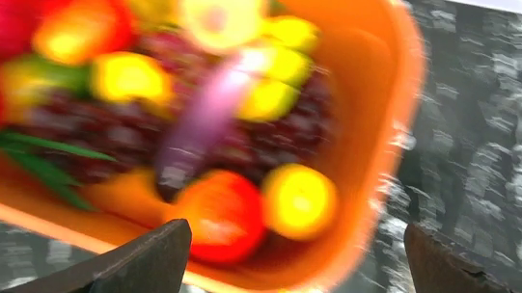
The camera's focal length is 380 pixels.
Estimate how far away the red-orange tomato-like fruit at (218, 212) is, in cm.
30.5
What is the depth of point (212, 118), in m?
0.313
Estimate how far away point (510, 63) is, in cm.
52.9
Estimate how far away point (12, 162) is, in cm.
30.3
